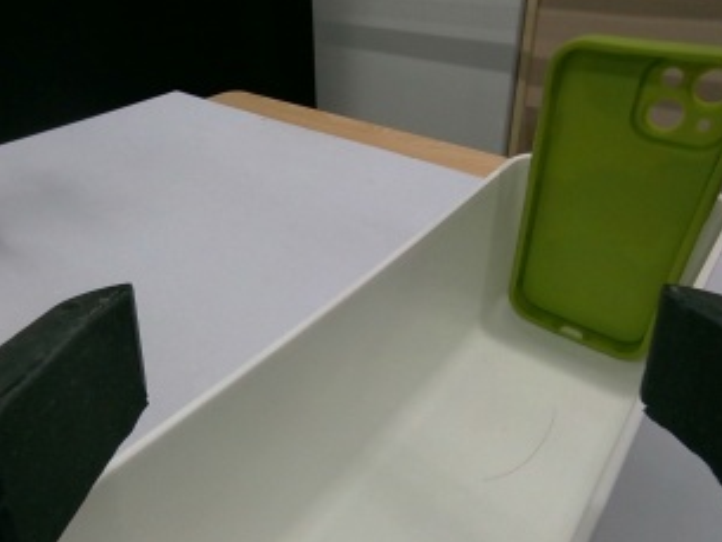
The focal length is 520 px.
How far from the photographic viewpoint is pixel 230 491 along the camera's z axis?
0.160 m

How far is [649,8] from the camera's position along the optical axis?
1205 millimetres

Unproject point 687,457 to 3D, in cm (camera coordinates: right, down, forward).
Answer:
(13.9, 8.0, 22.3)

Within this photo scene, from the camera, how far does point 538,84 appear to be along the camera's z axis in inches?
56.11

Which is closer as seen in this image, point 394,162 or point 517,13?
point 394,162

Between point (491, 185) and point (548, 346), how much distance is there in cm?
9.9

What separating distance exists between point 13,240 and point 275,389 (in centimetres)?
34.7

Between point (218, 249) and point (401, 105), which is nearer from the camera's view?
point (218, 249)

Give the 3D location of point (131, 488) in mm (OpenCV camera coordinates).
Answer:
(-58, 55, 127)

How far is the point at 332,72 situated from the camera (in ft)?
5.597

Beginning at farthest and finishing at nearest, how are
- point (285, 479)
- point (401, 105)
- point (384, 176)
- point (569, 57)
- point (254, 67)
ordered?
point (401, 105) → point (254, 67) → point (384, 176) → point (569, 57) → point (285, 479)

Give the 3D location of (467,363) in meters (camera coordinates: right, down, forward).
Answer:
(0.056, 0.049, 0.274)

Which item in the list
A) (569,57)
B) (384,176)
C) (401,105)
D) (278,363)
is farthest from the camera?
(401,105)

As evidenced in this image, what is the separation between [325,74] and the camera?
1.724m

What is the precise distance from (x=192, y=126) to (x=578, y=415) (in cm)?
52.3

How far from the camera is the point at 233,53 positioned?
4.532ft

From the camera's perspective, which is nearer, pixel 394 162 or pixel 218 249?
pixel 218 249

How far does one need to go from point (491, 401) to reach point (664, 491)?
3.02 inches

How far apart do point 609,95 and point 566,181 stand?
0.042m

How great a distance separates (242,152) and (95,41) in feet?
2.676

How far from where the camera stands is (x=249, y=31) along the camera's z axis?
139.9 centimetres

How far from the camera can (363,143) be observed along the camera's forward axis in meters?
0.580

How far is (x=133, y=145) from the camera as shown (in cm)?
55.5
